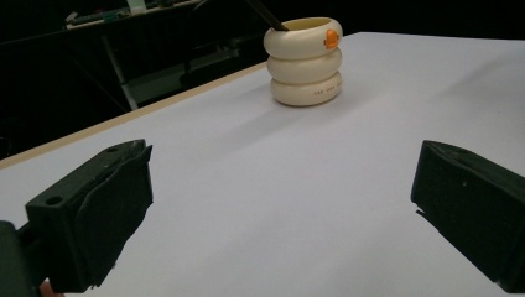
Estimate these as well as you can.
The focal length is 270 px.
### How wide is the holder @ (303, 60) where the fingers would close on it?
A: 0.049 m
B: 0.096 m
B: 0.096 m

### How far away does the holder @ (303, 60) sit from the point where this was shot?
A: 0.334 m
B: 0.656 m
A: 0.334 m

